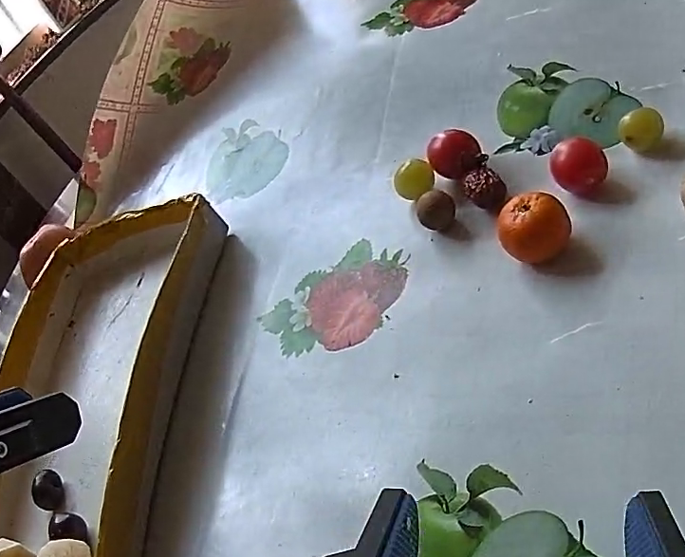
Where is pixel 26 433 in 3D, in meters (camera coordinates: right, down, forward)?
(-0.110, 0.045, 0.171)

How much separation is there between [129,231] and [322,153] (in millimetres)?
169

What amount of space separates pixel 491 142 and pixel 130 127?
39.7 centimetres

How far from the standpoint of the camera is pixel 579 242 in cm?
26.7

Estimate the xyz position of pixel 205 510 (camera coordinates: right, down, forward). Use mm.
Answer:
(-77, 115, 283)

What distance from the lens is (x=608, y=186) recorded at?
0.280m

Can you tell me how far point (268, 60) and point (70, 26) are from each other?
3.549ft

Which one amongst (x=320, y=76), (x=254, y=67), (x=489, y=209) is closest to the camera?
(x=489, y=209)

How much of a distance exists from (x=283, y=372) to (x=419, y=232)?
0.353ft

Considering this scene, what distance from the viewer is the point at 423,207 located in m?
0.312

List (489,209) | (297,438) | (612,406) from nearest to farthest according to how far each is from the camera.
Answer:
(612,406)
(297,438)
(489,209)

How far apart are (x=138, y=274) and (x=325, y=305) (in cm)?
20.2

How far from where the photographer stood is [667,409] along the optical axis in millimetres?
191

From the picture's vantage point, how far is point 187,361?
0.362 metres

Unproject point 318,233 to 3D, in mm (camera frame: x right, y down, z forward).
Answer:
(-16, -28, 372)

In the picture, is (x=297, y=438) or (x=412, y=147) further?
(x=412, y=147)

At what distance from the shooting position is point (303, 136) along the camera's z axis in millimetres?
436

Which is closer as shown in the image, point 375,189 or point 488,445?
point 488,445

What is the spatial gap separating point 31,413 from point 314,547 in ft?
0.433

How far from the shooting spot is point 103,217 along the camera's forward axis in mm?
560

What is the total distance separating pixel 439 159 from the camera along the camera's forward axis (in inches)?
12.88

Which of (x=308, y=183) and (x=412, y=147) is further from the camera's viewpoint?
(x=308, y=183)

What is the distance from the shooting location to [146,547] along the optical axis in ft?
0.948
